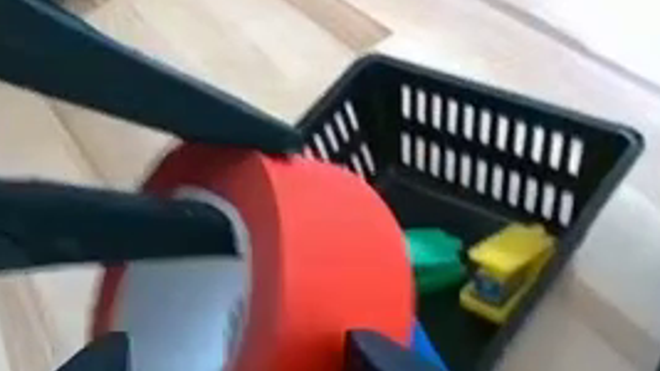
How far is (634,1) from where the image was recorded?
0.416 meters

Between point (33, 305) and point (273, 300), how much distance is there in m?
0.277

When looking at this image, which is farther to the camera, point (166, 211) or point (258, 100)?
point (258, 100)

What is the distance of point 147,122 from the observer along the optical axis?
0.118 m

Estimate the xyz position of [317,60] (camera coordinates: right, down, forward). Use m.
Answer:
(-0.008, -0.065, 0.431)

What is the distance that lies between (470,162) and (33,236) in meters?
0.240

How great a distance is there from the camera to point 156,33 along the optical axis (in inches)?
18.80

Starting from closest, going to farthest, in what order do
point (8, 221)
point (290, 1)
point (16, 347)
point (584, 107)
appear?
point (8, 221)
point (16, 347)
point (584, 107)
point (290, 1)

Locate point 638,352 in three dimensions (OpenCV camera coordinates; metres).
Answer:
(0.103, 0.057, 0.294)

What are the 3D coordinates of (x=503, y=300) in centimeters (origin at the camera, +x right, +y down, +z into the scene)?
(5.9, 4.1, 29.5)

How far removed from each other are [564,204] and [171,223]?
22.5 centimetres

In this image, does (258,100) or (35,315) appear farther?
(258,100)

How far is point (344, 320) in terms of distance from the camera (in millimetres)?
114

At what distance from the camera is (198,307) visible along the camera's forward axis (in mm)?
139

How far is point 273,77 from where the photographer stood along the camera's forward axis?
0.429 meters

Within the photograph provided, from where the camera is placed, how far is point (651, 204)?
33.5cm

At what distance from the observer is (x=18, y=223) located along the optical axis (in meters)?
0.116

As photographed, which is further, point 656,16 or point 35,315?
point 656,16

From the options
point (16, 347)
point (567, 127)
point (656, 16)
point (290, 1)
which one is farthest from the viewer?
point (290, 1)

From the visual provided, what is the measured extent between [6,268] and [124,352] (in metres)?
0.035

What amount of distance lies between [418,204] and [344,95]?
0.056 metres

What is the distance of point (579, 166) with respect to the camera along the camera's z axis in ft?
1.002

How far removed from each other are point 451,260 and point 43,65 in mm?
217
